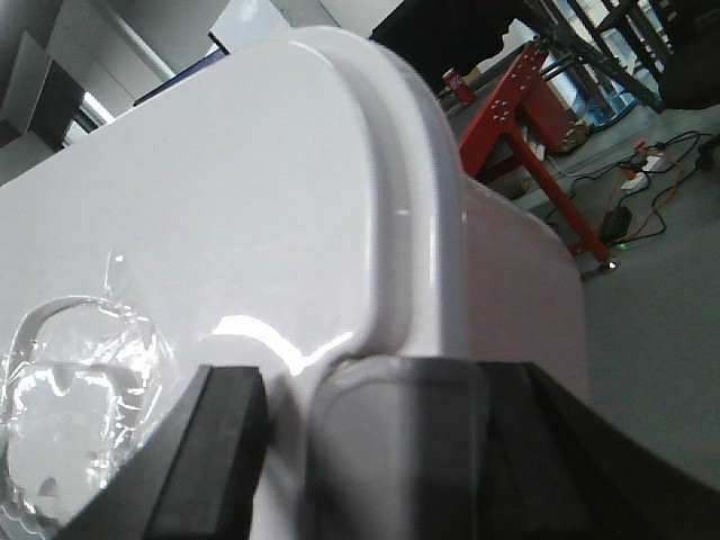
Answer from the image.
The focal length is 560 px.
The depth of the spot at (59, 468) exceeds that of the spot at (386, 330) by 5.3 cm.
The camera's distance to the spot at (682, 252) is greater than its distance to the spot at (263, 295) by 140.0 cm.
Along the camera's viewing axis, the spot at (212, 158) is 15.1 cm out.
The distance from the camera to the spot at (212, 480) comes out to 7.5 cm.
